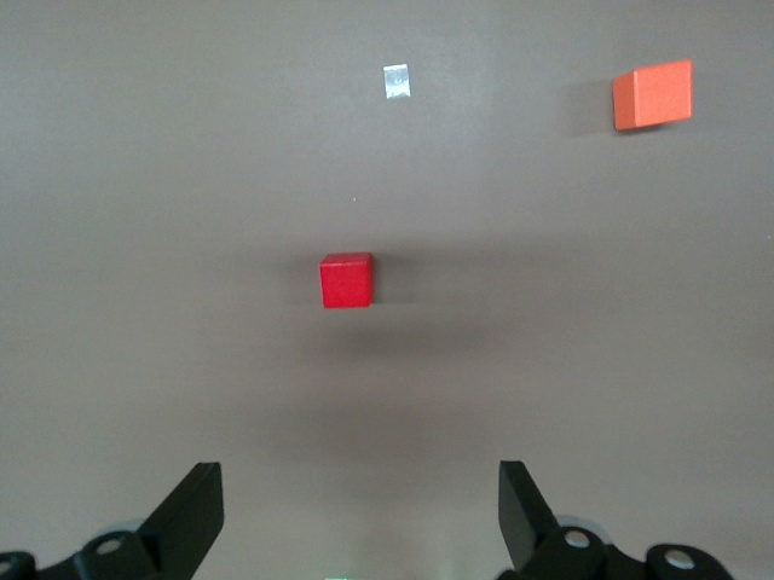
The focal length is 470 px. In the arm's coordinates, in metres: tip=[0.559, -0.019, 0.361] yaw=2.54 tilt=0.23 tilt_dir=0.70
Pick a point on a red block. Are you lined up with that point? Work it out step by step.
Red block: pixel (345, 272)
Going straight down, the gripper lands at: (401, 250)
Gap right in the picture ≈ -0.054 m
Gap up in the picture ≈ -0.011 m
Picture right, in the arm's axes = (cos(yaw), sin(yaw)) = (cos(2.54), sin(2.54)) = (-0.824, 0.566)
Picture up, in the arm's axes = (-sin(yaw), cos(yaw)) = (-0.566, -0.824)
Move = gap right × picture right + gap up × picture up = -0.054 × (-0.824, 0.566) + (-0.011) × (-0.566, -0.824) = (0.051, -0.021) m
New position = tip + move = (0.559, -0.019) + (0.051, -0.021) = (0.610, -0.040) m
Distance to move = √(0.051² + (-0.021)²) = 0.055 m
Lined up (within 0.02 m)? 0.055 ≥ 0.02, so no
